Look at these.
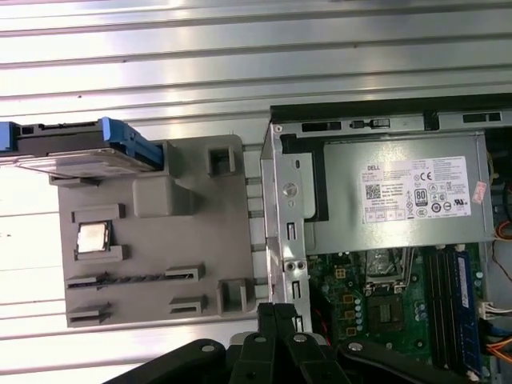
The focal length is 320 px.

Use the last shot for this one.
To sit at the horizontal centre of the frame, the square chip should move left.
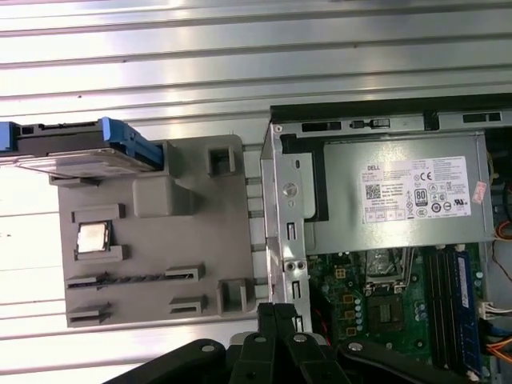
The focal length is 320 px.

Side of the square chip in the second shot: right.
